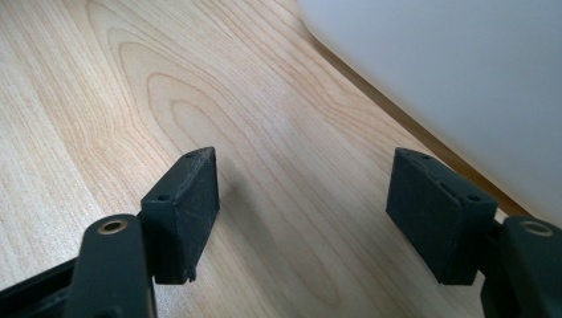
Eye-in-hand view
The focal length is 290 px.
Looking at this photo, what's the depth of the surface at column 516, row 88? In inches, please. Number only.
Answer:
3.0
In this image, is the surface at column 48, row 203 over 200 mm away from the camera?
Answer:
nope
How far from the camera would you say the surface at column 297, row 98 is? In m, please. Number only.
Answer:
0.130
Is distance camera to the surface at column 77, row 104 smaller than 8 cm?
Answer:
nope
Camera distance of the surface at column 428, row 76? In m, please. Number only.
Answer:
0.096
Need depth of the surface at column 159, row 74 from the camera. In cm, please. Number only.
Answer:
13.6
